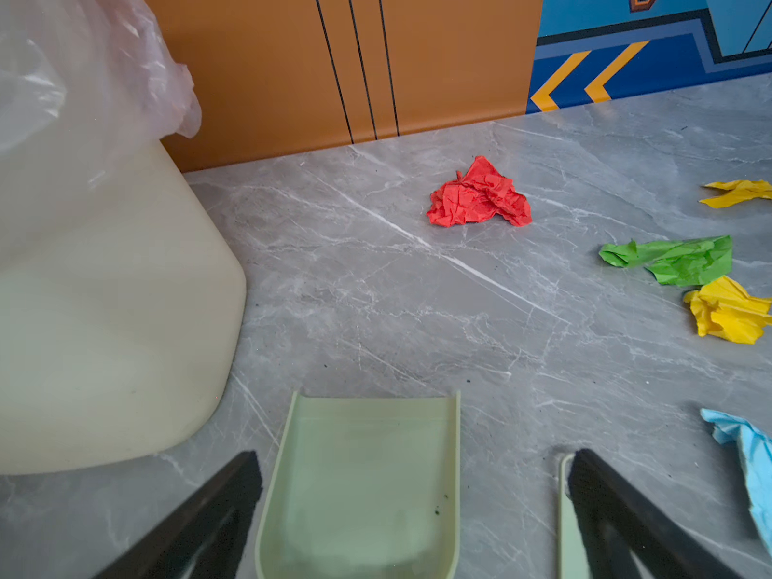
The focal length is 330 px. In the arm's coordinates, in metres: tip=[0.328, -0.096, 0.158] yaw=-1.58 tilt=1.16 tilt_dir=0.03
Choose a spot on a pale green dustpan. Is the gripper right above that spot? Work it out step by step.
Pale green dustpan: at (360, 476)
Where the gripper would land: (431, 524)
Error right in the picture ≈ -0.049 m
Error up in the picture ≈ 0.027 m
Picture right, in the arm's axes = (cos(yaw), sin(yaw)) = (cos(-1.58), sin(-1.58)) = (-0.009, -1.000)
Picture up, in the arm's axes = (-sin(yaw), cos(yaw)) = (1.000, -0.009)
Move = error right * picture right + error up * picture up = -0.049 * (-0.009, -1.000) + 0.027 * (1.000, -0.009) = (0.027, 0.049) m
Target = tip + move = (0.328, -0.096) + (0.027, 0.049) = (0.355, -0.047) m
Distance to move = sqrt(0.027^2 + 0.049^2) = 0.056 m
Lined up (within 0.02 m)? 0.056 >= 0.02, so no
